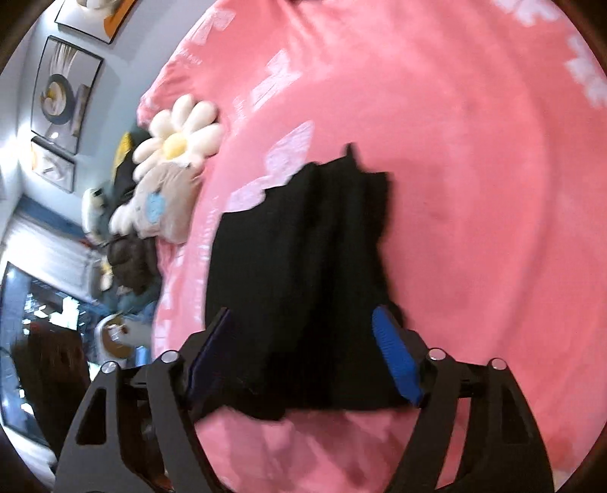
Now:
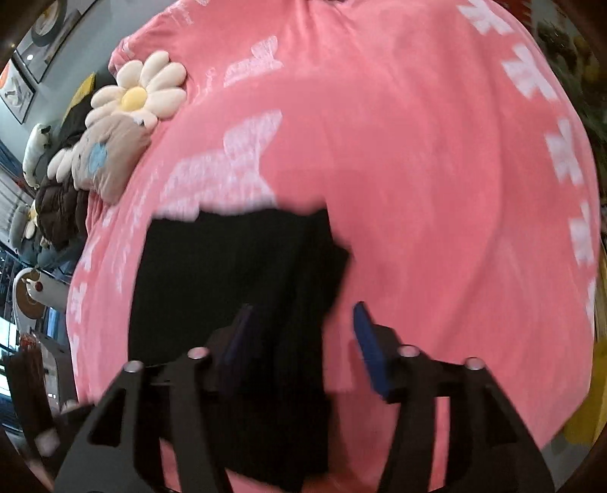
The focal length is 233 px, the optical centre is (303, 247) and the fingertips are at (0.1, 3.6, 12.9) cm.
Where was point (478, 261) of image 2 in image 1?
[536, 223]
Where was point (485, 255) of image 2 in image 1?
[543, 214]
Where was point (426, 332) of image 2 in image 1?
[489, 316]
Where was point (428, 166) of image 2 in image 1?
[463, 132]
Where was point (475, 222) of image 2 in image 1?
[525, 179]
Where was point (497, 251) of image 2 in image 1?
[555, 206]
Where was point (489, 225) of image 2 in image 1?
[541, 179]
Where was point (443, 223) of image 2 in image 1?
[491, 189]
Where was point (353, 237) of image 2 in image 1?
[402, 227]
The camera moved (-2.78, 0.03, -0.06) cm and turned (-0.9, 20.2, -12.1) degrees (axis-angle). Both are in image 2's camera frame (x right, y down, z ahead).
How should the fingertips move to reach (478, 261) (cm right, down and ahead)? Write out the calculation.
Same point in image 1: (536, 223)
Lens distortion: too large to triangulate
Depth by eye ≈ 18.0 cm
Right of the camera ≈ 17.2 cm
Down from the camera ≈ 1.4 cm
From the fingertips = (right, down, depth) - fingertips = (17.2, 1.4, 18.0) - (0.1, 3.6, 12.9) = (17.1, -2.2, 5.1) cm
Between the fingers? no
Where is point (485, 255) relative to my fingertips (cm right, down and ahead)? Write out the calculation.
Same point in image 1: (543, 214)
Lens distortion: too large to triangulate
Depth by eye ≈ 18.1 cm
Right of the camera ≈ 18.4 cm
Down from the camera ≈ 0.8 cm
From the fingertips = (right, down, depth) - fingertips = (18.4, 0.8, 18.1) - (0.1, 3.6, 12.9) = (18.3, -2.8, 5.2) cm
Between the fingers? no
